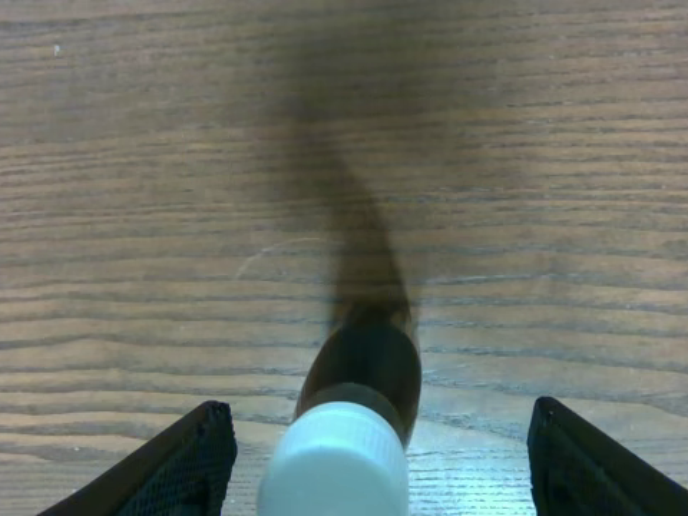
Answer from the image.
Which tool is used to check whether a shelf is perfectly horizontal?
A spirit level
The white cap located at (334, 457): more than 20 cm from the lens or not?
no
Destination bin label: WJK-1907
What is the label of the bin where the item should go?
The item should go to the bin labelled WJK-1907.
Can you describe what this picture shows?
A small dark bottle with a pale cap stands on a wood-grain surface between two black gripper fingers, casting a shadow behind it.
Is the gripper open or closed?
Open
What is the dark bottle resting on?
A wooden surface
